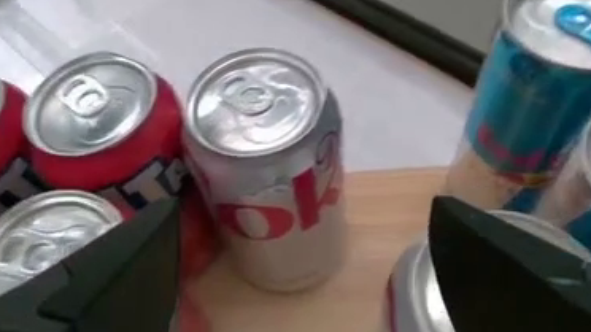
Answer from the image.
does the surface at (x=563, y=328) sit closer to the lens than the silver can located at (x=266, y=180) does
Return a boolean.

true

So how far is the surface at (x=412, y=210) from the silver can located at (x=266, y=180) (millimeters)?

around 139 mm

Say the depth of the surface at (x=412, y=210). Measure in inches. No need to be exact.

around 12 in

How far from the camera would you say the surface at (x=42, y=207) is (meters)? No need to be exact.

around 0.18 m

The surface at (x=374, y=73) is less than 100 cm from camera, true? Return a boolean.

true

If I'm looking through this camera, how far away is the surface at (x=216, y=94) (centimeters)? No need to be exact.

around 20 cm

